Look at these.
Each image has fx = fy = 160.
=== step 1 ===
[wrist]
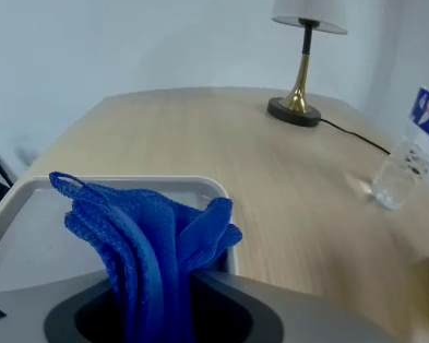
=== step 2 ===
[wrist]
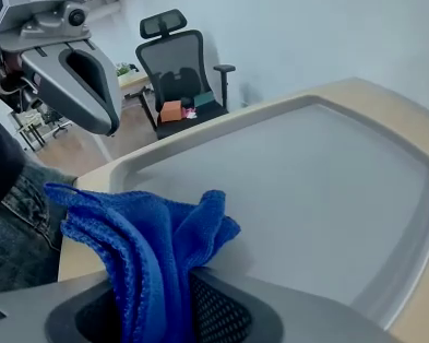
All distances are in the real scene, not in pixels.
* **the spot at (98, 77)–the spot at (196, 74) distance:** 1291 millimetres.
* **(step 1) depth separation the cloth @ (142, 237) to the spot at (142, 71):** 430 millimetres.
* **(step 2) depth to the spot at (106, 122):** 112 millimetres.
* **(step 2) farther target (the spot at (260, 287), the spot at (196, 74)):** The spot at (196, 74).
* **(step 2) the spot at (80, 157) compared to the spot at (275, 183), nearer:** The spot at (275, 183).
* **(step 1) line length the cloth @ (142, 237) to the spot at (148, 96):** 529 millimetres.
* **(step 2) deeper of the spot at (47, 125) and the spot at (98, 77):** The spot at (47, 125).
